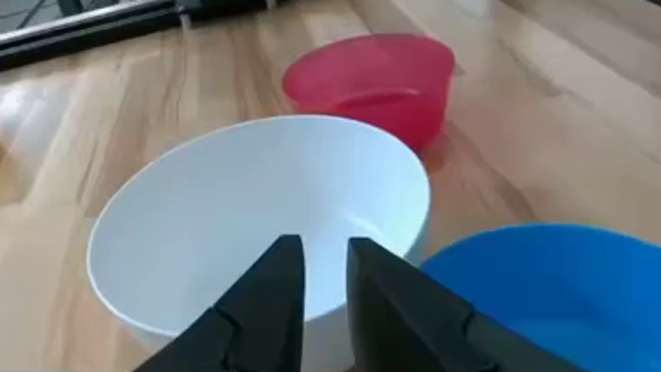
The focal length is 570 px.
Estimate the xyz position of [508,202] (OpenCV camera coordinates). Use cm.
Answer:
(10.0, 0.9, 33.1)

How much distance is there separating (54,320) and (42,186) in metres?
0.161

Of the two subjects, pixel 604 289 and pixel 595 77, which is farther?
pixel 595 77

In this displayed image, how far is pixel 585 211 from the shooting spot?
31.7 centimetres

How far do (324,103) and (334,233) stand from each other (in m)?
0.151

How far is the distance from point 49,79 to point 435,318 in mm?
661

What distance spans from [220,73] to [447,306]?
1.669 ft

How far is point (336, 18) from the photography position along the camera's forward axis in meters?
0.627

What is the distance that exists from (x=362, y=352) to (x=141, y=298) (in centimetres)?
20.2

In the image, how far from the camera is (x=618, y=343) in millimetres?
241

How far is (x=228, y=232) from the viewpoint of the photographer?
32.0 cm

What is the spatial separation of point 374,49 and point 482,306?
25.3cm

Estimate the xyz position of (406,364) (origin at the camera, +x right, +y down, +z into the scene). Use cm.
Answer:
(0.9, 2.3, 7.3)

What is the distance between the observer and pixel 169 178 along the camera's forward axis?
1.015 feet

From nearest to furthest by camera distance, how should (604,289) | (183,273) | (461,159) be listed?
(604,289), (183,273), (461,159)

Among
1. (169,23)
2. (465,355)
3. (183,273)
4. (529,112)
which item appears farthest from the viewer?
(169,23)

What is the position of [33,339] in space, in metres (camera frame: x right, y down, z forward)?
(-0.161, 0.084, 0.292)

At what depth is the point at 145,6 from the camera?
0.721m

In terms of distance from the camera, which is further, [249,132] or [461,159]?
[461,159]

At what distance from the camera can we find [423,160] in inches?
14.85

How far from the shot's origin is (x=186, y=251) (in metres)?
0.308

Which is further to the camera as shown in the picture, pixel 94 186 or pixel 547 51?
pixel 547 51

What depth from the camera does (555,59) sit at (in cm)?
46.4
